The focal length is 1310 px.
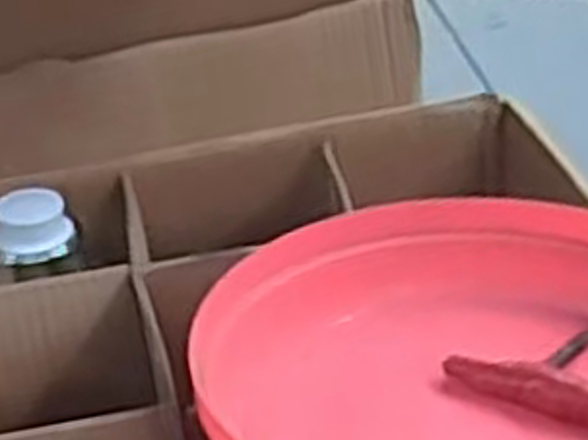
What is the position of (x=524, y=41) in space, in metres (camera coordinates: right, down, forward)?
(0.338, -0.260, 1.957)

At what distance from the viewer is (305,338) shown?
577 millimetres

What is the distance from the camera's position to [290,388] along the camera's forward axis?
56.0 cm

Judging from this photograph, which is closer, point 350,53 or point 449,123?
point 449,123

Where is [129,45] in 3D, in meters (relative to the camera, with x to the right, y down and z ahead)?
(-0.109, -0.114, 0.872)

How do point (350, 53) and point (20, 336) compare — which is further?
point (350, 53)

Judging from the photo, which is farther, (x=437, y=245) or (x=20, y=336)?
(x=20, y=336)

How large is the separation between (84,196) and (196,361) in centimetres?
26.0

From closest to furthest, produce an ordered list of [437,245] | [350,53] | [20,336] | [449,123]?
[437,245] → [20,336] → [449,123] → [350,53]

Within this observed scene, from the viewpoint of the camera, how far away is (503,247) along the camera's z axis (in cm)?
61.0

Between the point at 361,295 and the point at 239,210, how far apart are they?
0.642 ft

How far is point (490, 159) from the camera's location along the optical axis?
2.591 feet

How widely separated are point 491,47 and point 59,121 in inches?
46.30

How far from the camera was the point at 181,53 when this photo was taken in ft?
2.90

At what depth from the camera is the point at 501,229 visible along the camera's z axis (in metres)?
0.61

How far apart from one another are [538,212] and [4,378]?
284 mm

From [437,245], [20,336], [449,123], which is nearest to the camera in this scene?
[437,245]

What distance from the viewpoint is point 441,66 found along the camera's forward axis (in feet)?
6.20

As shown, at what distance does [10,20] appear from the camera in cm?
84.5

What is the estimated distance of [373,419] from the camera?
21.78 inches

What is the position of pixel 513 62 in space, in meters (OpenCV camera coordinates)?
(0.322, -0.230, 1.960)

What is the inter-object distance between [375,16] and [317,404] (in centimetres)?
40.3

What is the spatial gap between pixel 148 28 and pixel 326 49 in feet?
0.40
